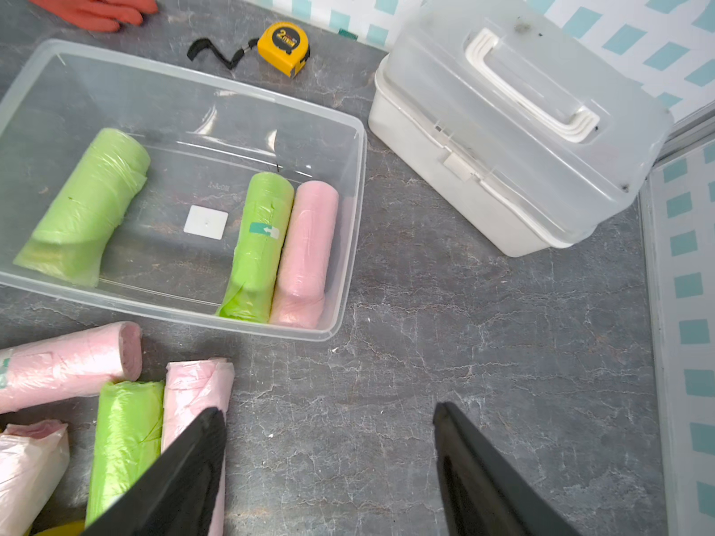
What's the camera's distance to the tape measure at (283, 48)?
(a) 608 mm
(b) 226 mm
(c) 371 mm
(c)
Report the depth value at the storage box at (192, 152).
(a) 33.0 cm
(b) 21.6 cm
(a)
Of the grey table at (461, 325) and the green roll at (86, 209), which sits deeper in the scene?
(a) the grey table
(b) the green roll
(a)
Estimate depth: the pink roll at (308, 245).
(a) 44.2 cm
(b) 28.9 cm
(b)
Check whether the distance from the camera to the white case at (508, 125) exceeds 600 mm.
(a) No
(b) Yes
(a)
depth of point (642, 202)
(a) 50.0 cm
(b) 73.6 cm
(a)
